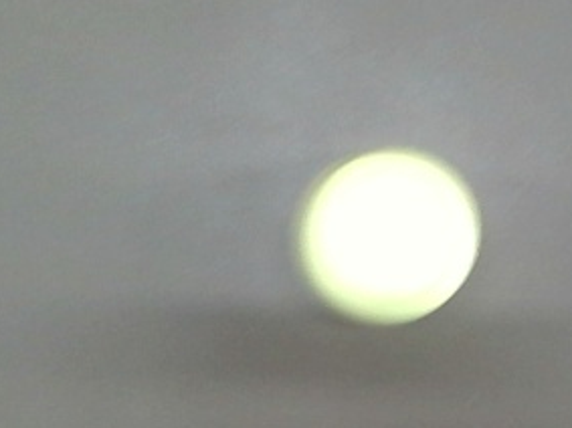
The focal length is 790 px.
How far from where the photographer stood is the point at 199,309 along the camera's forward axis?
1.135 feet

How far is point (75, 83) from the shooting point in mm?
354

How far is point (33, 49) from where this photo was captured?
14.00 inches

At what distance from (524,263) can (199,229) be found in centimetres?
14.2

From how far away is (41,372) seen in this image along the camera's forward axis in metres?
0.352

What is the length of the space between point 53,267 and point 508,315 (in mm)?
199

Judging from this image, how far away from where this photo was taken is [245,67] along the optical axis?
346mm

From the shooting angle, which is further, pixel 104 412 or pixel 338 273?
pixel 104 412

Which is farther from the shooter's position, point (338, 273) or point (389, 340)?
point (389, 340)

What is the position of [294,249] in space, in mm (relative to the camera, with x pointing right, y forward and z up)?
(4, 343, -16)

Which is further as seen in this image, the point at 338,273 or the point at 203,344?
the point at 203,344

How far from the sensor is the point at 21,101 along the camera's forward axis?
0.356 m

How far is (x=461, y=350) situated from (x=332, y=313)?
0.059m

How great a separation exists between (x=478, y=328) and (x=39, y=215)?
0.197 metres

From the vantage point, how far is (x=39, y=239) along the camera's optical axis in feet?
1.160

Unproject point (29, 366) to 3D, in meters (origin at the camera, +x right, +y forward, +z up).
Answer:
(-0.111, 0.352, -0.067)

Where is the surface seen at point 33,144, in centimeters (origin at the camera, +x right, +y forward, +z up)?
(-10.7, 35.5, 2.9)

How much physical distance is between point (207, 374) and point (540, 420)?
0.487 ft

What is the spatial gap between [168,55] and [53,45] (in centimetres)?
4.9

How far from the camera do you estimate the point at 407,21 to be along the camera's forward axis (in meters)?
0.340

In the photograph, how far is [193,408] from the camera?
1.131 ft
